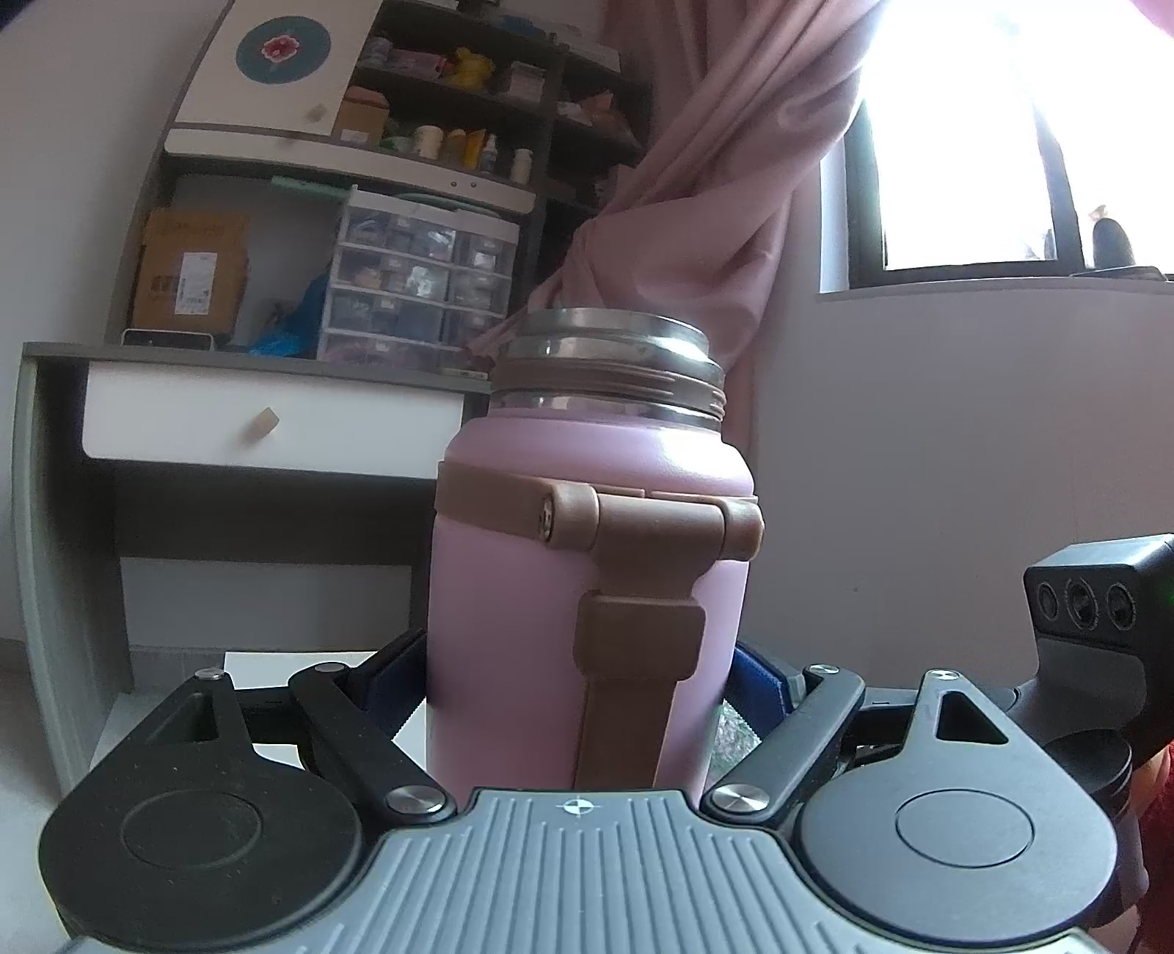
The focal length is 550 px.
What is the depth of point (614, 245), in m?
0.959
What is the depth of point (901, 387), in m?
0.720
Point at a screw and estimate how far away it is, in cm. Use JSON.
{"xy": [739, 800], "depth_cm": 6.3}
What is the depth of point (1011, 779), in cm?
5.3
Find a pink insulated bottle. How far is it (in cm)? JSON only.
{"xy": [596, 538], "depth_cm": 8.9}
